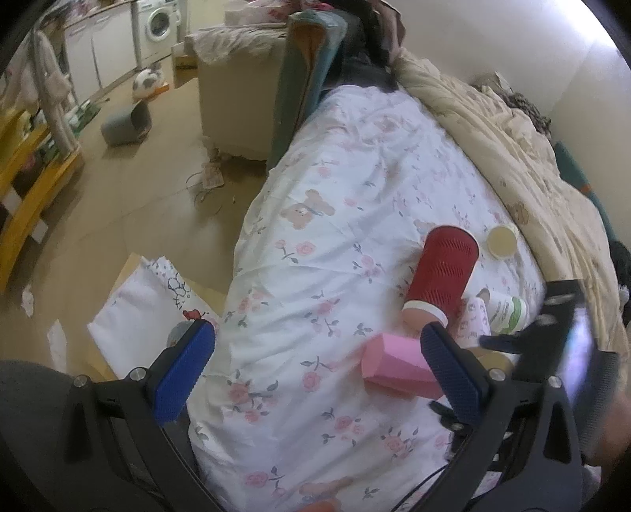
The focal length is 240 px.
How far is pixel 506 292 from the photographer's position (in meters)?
0.37

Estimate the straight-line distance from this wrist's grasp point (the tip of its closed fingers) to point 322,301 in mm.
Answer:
126

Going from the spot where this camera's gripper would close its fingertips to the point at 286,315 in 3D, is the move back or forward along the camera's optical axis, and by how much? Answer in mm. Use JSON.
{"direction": "forward", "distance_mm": 100}

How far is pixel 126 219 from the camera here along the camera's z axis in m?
0.73

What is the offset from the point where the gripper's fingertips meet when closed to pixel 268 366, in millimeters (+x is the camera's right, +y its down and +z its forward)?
(-43, 67, 66)

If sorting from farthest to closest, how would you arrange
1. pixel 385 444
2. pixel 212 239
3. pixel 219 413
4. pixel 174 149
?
pixel 174 149 > pixel 212 239 > pixel 385 444 > pixel 219 413

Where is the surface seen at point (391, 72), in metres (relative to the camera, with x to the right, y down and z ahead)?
(0.304, -0.741, 0.758)

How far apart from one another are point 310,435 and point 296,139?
461 millimetres

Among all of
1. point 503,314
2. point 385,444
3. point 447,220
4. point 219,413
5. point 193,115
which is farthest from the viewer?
point 193,115

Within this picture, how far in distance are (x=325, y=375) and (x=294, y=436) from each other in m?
0.07

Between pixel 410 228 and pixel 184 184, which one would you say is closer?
pixel 410 228

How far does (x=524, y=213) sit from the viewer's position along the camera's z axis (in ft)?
1.42

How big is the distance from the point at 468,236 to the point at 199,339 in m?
0.32

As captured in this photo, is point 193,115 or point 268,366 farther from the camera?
point 193,115

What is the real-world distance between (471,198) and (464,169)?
0.325 ft

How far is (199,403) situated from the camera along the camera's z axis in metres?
0.18

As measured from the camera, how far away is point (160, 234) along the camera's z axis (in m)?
0.74

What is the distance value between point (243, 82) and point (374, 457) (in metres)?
0.85

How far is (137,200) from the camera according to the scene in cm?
77.8

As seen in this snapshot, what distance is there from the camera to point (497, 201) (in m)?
0.49

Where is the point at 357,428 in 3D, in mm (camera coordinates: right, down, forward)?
(41, 181, 201)

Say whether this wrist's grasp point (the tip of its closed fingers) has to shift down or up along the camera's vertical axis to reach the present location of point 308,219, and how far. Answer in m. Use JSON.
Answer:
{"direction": "up", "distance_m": 0.076}

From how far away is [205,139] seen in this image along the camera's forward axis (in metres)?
0.84

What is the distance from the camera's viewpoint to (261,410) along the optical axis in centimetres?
17.1

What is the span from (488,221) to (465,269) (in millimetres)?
281

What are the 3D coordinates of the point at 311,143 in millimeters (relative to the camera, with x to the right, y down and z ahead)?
(-9, -189, 388)

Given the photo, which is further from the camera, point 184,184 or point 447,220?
point 184,184
